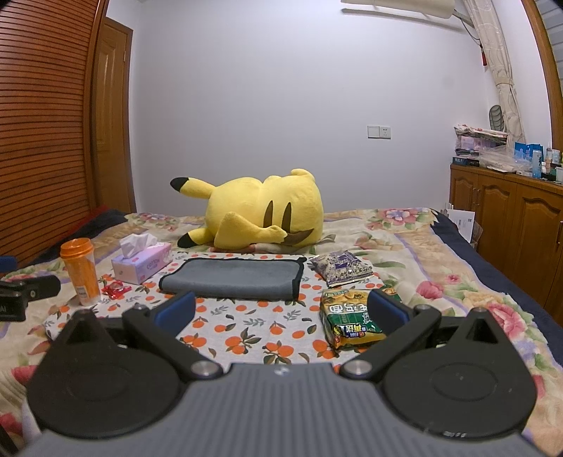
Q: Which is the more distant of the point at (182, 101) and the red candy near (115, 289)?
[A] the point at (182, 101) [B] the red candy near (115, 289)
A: A
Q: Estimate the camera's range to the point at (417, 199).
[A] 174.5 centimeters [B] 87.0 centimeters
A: A
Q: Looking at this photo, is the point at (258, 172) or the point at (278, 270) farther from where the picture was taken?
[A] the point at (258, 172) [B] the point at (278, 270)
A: A
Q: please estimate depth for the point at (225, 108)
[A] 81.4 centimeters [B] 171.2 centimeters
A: B
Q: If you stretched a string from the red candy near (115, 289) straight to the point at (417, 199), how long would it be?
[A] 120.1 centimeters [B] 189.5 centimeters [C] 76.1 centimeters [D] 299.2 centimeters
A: B
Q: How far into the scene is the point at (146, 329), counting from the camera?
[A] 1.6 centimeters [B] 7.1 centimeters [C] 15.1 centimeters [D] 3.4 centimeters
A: B
